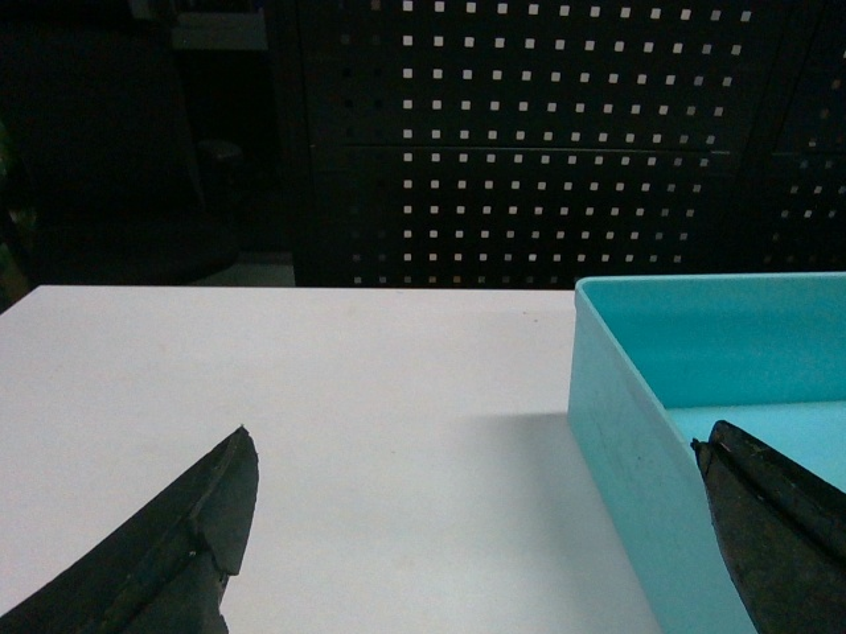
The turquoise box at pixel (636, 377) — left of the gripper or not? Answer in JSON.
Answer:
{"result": false}
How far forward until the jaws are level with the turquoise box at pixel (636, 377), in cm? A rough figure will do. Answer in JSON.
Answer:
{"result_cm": 13}
